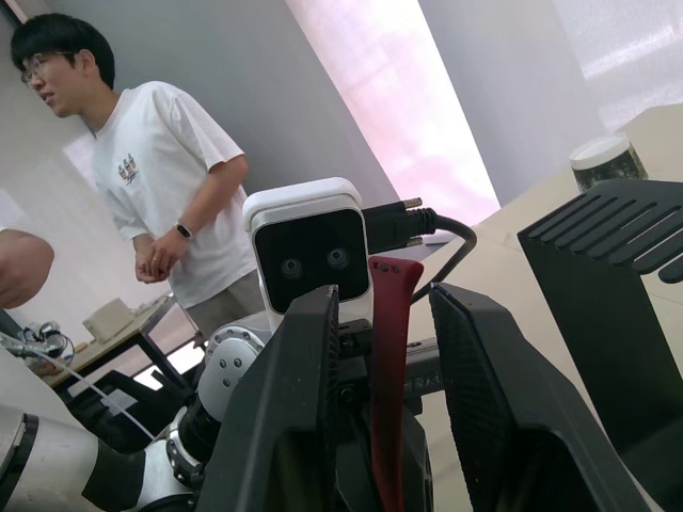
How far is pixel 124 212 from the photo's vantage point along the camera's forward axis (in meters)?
1.310

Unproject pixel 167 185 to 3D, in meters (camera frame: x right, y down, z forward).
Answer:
(-0.508, -0.200, 1.212)

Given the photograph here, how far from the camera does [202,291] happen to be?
4.275 feet

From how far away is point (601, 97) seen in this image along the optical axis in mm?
994

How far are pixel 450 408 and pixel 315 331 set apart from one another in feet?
0.118

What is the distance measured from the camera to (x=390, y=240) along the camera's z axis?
0.181 metres

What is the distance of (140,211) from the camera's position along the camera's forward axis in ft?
4.128

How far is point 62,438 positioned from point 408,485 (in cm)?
26.9

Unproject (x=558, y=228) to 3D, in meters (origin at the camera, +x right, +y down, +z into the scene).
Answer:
(0.099, -0.011, 0.188)

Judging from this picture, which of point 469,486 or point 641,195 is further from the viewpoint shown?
point 641,195

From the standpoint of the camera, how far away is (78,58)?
1.094m

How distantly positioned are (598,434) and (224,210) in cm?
126.3

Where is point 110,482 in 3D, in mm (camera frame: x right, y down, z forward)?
(-161, 160, 287)

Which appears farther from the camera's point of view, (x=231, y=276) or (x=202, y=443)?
(x=231, y=276)

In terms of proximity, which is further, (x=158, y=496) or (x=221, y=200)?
(x=221, y=200)

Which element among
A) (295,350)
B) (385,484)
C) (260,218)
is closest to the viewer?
(295,350)

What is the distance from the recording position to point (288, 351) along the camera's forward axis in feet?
0.226

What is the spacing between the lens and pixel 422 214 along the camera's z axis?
0.609 ft

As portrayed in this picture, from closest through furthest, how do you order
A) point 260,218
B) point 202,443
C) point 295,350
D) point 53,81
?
point 295,350, point 260,218, point 202,443, point 53,81

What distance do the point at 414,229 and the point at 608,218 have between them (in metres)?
0.079

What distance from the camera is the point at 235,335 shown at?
0.864 ft

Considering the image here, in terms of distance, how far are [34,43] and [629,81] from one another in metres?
1.425

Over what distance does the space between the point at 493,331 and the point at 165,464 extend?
1.027 ft
